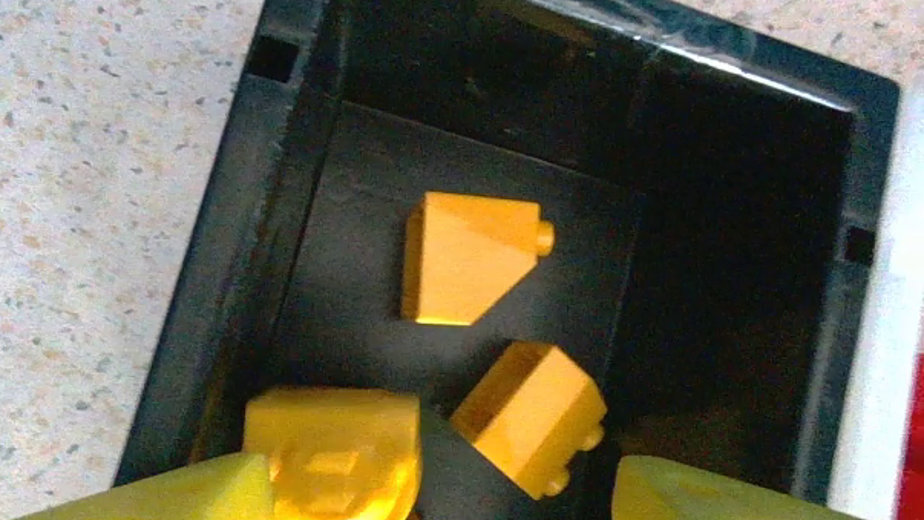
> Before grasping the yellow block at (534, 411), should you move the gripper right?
Yes
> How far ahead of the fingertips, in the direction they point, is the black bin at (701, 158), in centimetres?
7.8 cm
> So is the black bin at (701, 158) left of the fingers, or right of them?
Right
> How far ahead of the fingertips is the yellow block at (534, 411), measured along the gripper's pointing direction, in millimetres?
45 mm
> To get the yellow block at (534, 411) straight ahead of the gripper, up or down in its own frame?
Down
